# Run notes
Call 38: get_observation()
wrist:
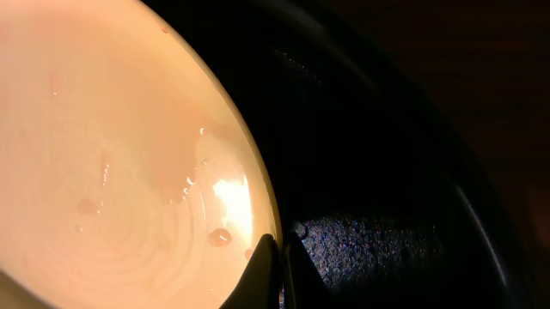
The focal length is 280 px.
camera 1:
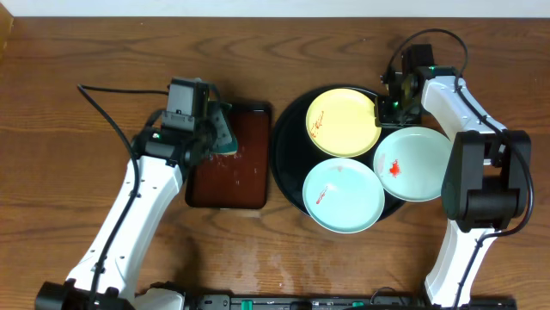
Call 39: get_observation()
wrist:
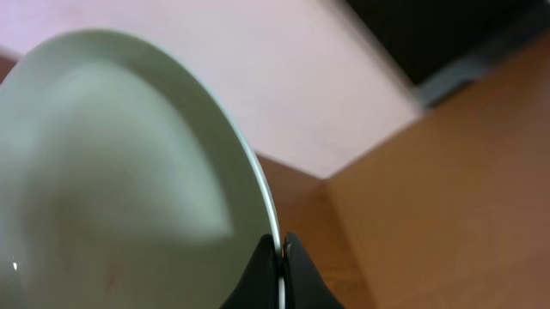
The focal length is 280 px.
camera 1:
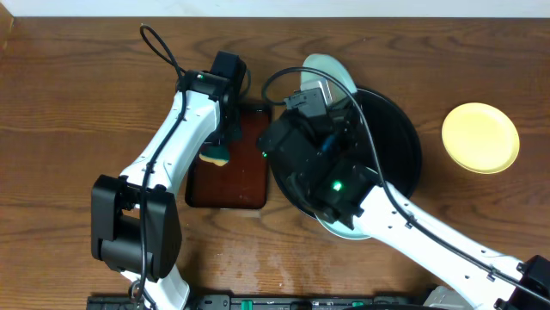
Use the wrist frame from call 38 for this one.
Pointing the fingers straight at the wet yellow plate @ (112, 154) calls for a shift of 65 millimeters left and 24 millimeters up.
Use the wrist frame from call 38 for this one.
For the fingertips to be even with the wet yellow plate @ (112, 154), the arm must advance 30 millimeters.
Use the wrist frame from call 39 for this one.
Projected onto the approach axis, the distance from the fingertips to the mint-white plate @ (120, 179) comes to 27 millimeters.
